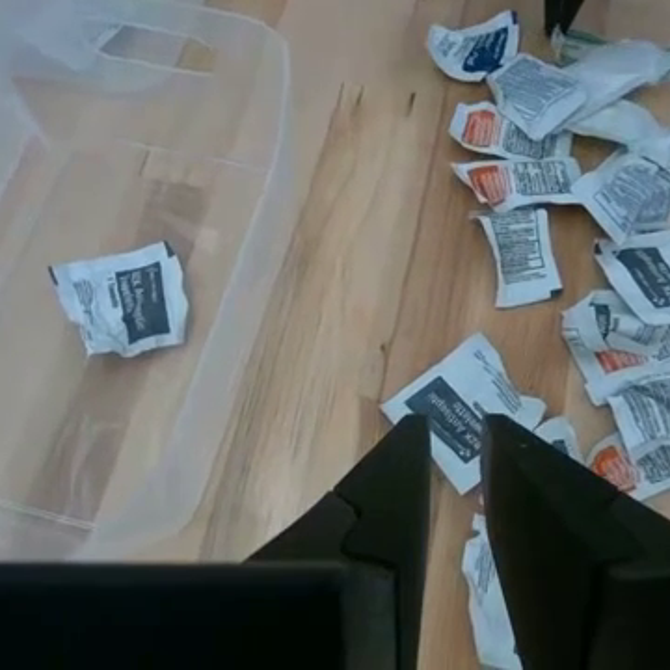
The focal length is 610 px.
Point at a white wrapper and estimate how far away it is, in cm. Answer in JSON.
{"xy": [469, 49], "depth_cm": 31.4}
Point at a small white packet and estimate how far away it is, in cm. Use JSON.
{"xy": [123, 298], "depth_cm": 25.9}
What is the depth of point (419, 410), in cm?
24.7
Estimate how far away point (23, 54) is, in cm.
31.5
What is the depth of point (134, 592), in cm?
3.5
